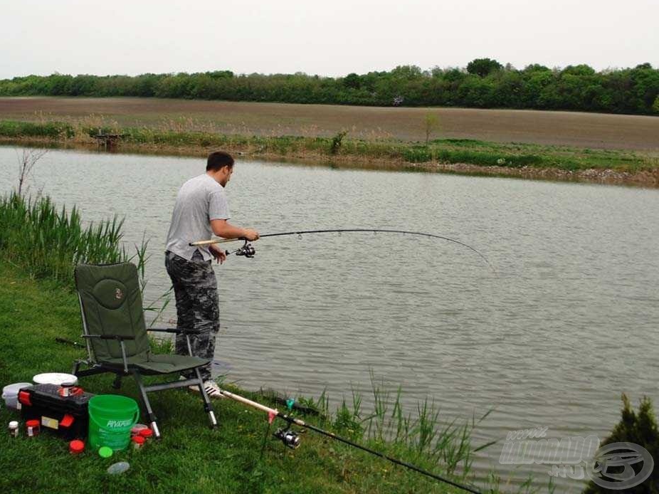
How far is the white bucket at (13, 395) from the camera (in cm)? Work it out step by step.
Edge pixels: (5, 386), (31, 385)
Physical size ≈ 16.8 cm
Apparent size = √((31 - 5)² + (386 - 385)²) = 26 px
Focal length ≈ 800 px
Depth = focal length · physical size / apparent size = 800 · 16.8 / 26 = 516.9 cm
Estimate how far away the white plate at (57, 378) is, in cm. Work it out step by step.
Edge pixels: (32, 377), (77, 380)
Physical size ≈ 30.3 cm
Apparent size = √((77 - 32)² + (380 - 377)²) = 45 px
Depth = focal length · physical size / apparent size = 800 · 30.3 / 45 = 538.7 cm
